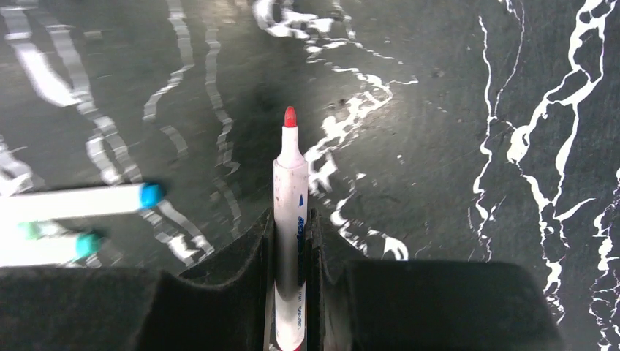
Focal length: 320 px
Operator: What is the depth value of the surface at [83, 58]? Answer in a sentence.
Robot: Looking through the camera, the surface at [83, 58] is about 5.2 in away.
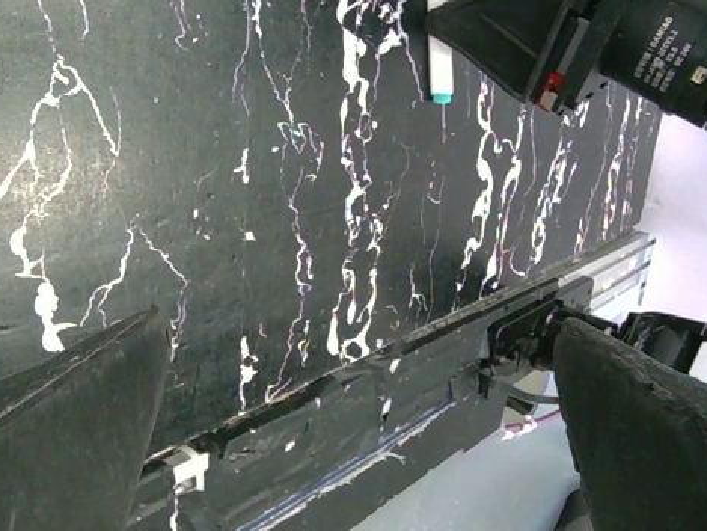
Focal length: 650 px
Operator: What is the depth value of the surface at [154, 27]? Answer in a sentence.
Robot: Looking through the camera, the surface at [154, 27] is about 9.6 in away.
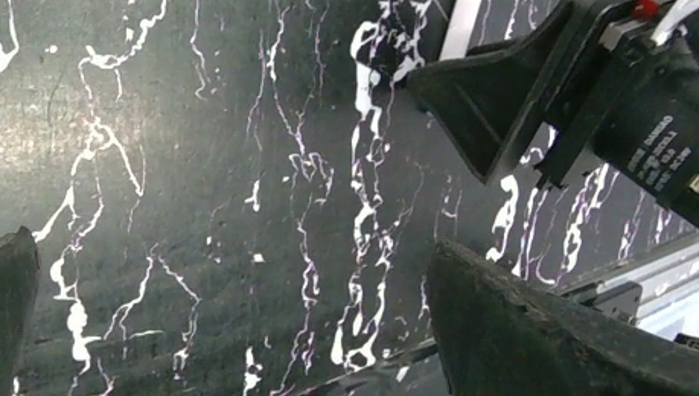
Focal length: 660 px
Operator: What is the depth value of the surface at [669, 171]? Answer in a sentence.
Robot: Looking through the camera, the surface at [669, 171] is about 11.3 in away.
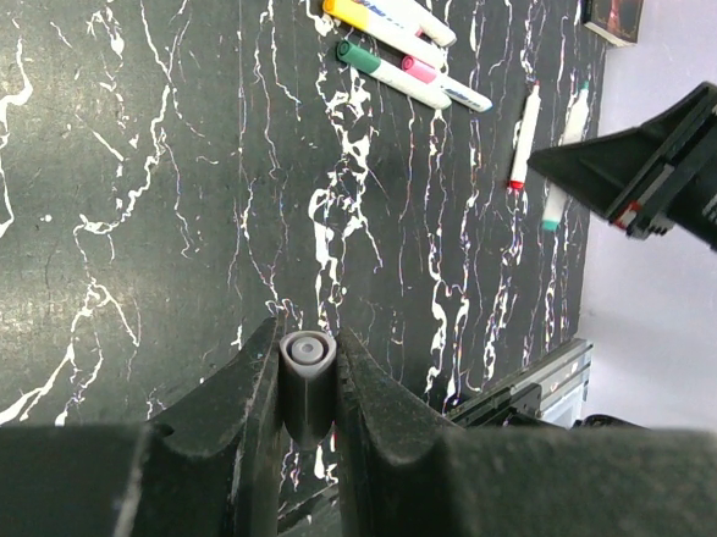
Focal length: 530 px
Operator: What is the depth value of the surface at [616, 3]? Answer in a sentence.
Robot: Looking through the camera, the surface at [616, 3] is about 26.3 in away.
